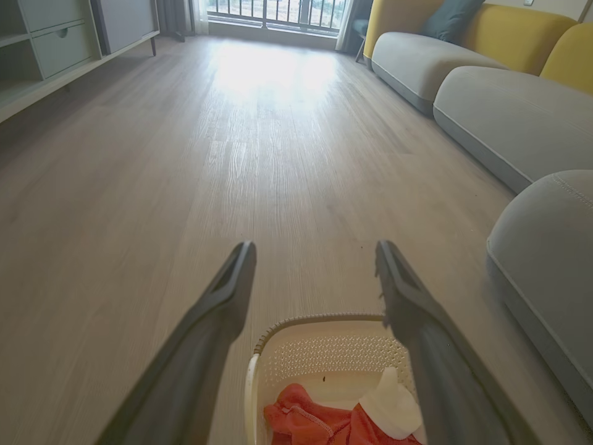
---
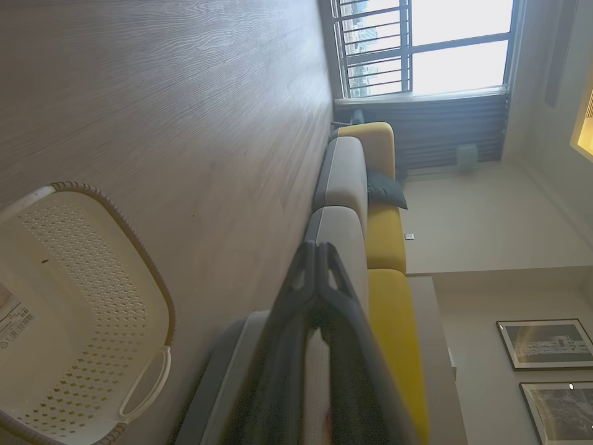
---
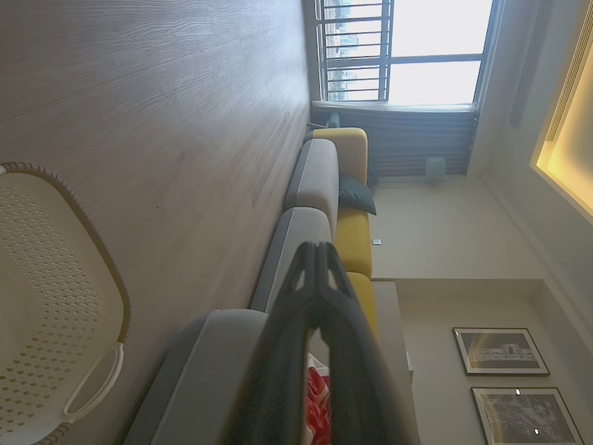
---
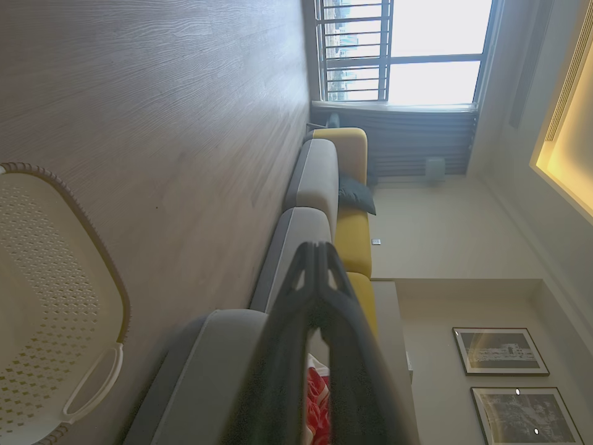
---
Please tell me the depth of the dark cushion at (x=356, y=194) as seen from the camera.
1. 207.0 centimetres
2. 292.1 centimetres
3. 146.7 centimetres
2.
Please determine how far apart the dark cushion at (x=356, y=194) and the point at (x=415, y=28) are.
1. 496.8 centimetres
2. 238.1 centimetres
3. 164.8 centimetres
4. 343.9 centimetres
2.
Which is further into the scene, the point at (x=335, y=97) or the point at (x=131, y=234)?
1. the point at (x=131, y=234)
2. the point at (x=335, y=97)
2.
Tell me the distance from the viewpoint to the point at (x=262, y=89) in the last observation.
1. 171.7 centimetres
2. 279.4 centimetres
1.
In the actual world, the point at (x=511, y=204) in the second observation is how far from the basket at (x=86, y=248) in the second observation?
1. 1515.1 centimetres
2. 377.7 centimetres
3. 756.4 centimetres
2.
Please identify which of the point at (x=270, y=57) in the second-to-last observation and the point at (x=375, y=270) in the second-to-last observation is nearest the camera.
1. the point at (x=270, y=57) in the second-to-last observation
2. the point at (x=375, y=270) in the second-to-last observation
1.
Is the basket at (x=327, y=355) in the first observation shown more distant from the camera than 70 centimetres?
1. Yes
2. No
2.
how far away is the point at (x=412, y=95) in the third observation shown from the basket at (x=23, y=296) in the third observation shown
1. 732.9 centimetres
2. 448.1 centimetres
2.
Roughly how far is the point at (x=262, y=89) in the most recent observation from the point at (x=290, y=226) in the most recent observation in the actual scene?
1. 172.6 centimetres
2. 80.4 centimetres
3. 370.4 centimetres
2.
